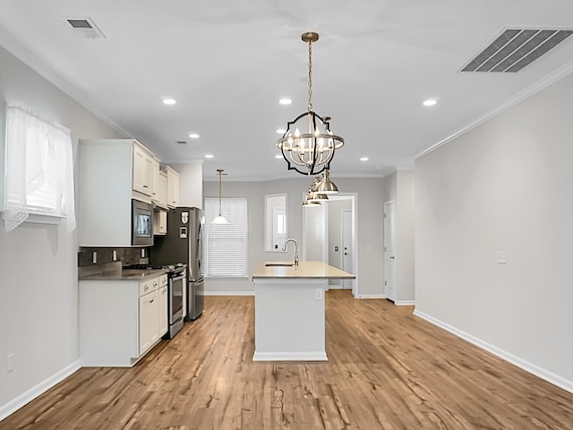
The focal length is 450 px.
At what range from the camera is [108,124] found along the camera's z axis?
18.5ft

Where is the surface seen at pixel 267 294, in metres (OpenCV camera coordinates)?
(-0.21, 0.89, 5.04)

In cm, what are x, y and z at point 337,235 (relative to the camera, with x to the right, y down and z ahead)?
(141, 57, 1251)

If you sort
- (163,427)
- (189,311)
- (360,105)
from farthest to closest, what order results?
(189,311) > (360,105) > (163,427)

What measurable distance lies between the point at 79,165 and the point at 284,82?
7.79 ft

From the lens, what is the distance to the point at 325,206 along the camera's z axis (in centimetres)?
1205

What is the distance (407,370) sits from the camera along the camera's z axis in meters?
4.59

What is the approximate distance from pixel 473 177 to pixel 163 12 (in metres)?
4.34

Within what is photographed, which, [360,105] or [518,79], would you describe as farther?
[360,105]

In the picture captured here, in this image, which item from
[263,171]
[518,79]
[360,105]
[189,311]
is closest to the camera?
[518,79]

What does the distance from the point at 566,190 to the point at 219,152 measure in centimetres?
520

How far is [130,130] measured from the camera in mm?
6182

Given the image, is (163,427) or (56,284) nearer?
(163,427)

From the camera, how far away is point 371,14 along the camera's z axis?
9.89ft

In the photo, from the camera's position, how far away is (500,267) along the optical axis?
509 cm

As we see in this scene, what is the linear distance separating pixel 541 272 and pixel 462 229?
70.3 inches

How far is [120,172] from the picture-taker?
4987mm

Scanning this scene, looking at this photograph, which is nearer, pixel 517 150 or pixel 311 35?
pixel 311 35

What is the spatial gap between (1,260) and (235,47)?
94.1 inches

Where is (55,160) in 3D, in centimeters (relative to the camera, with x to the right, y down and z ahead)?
(-209, -50, 413)

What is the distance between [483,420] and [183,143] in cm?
538

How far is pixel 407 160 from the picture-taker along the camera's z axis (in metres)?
8.48

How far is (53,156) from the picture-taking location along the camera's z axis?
13.4ft
